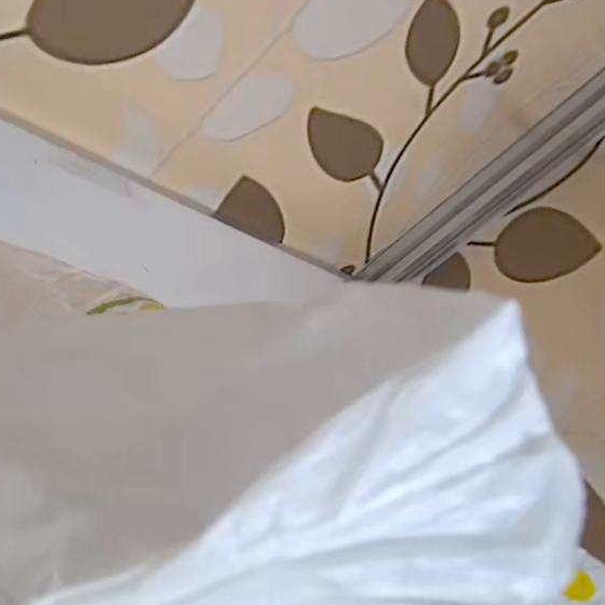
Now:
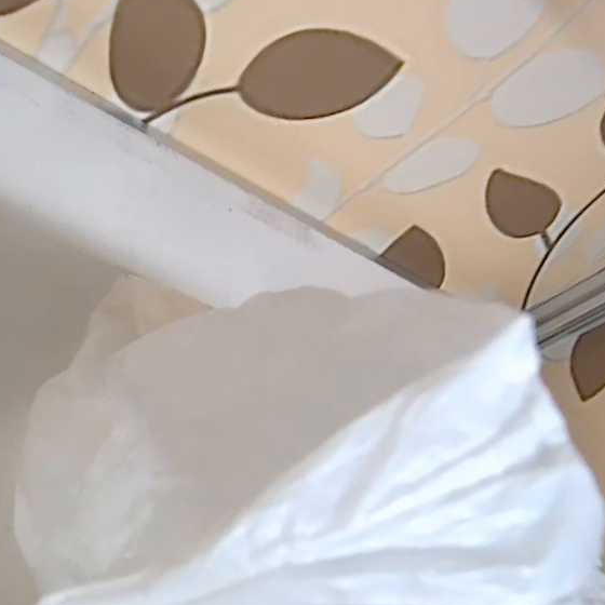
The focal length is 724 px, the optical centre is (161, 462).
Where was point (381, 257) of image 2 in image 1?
[218, 213]
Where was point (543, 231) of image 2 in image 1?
[372, 172]
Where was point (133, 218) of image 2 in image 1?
out of view
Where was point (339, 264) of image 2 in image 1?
[176, 222]
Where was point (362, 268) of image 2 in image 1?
[202, 226]
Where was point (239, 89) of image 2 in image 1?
[28, 31]
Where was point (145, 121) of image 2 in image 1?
out of view
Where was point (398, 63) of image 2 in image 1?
out of view
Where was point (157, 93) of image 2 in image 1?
out of view
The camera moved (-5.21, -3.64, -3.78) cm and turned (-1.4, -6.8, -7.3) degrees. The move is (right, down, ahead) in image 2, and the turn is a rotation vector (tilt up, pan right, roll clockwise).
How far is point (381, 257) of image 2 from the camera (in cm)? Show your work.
In image 1: (218, 213)
Lens distortion: small, but non-square pixels can throw off triangulation
Depth by eye ~ 69.6 cm
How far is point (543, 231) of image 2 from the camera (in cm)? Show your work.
In image 1: (372, 172)
Lens distortion: small, but non-square pixels can throw off triangulation
Depth by eye ~ 68.3 cm
